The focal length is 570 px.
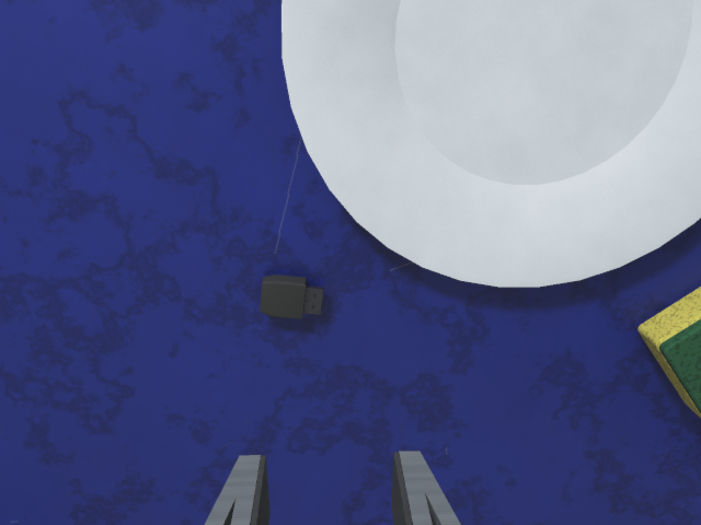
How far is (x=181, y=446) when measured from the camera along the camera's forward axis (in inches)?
12.50

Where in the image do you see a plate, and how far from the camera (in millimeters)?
(536, 121), 262 millimeters

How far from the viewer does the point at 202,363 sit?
0.300 meters

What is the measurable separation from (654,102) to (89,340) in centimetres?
29.7

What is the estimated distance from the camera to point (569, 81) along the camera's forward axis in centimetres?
25.7

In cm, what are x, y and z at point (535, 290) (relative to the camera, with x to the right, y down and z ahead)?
(9.5, 1.4, 29.7)

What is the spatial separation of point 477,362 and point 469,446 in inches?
2.18

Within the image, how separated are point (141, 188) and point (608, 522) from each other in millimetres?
335

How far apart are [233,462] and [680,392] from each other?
249 mm

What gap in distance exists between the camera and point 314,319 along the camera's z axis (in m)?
0.295

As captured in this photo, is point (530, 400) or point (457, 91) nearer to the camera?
point (457, 91)

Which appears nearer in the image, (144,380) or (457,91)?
(457,91)

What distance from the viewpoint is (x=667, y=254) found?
0.294 meters

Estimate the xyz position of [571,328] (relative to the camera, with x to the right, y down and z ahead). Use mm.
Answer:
(117, 35, 306)

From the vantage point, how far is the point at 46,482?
0.321 metres

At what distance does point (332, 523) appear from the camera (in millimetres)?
343

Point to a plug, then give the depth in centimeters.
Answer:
(289,296), 27.9 centimeters

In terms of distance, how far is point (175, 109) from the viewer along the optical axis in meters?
0.254
